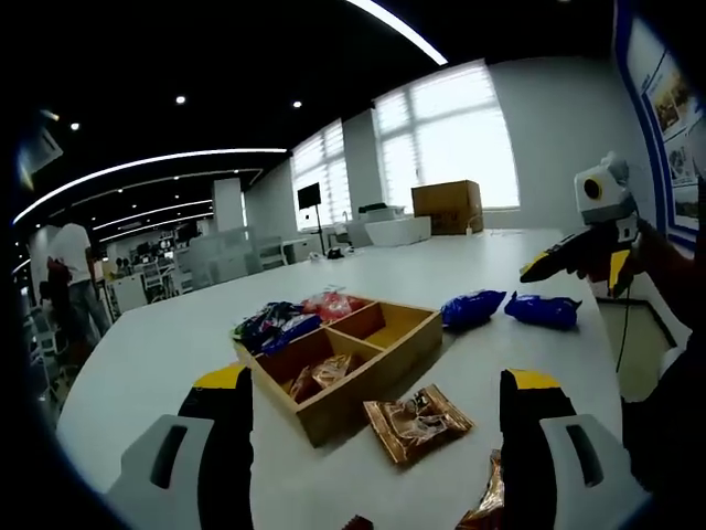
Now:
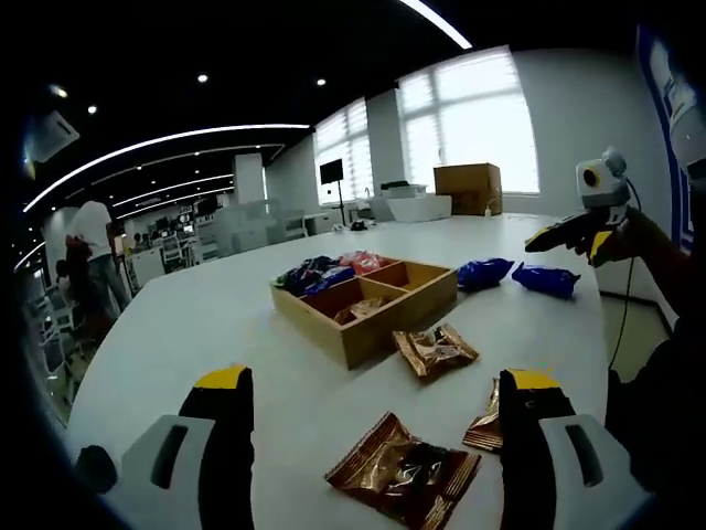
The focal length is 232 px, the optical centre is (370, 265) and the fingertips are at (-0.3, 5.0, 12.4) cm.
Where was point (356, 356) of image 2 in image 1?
[320, 434]
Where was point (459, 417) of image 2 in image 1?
[447, 509]
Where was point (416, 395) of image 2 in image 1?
[395, 482]
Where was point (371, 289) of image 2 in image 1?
[340, 342]
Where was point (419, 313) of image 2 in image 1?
[398, 369]
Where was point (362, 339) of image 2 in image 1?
[325, 416]
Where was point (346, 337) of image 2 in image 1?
[305, 416]
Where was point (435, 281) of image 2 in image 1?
[413, 332]
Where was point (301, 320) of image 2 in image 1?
[260, 383]
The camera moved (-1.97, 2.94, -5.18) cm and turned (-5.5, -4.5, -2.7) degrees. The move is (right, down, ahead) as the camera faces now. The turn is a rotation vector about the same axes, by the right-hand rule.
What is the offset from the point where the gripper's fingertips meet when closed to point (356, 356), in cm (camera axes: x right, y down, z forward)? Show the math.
In image 1: (320, 434)
Lens distortion: too large to triangulate
Depth by eye ≈ 21.2 cm
Right of the camera ≈ -1.4 cm
Down from the camera ≈ 8.8 cm
From the fingertips = (right, down, depth) − fingertips = (-1.4, 8.8, 21.2) − (-0.3, 5.0, 12.4) = (-1.1, 3.8, 8.8) cm
Between the fingers? no
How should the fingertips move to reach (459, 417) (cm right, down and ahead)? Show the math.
In image 1: (447, 509)
Lens distortion: too large to triangulate
Depth by eye ≈ 13.7 cm
Right of the camera ≈ 6.6 cm
Down from the camera ≈ 11.4 cm
From the fingertips = (right, down, depth) − fingertips = (6.6, 11.4, 13.7) − (-0.3, 5.0, 12.4) = (6.9, 6.4, 1.3) cm
Between the fingers? no
